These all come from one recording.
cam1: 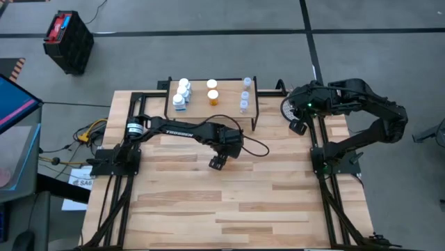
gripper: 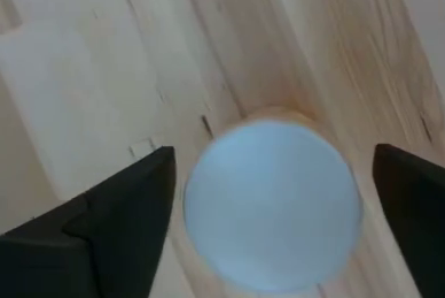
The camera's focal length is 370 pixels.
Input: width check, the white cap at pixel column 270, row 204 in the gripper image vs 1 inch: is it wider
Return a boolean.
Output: True
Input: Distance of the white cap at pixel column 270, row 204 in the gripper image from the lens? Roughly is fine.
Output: ~4 inches.
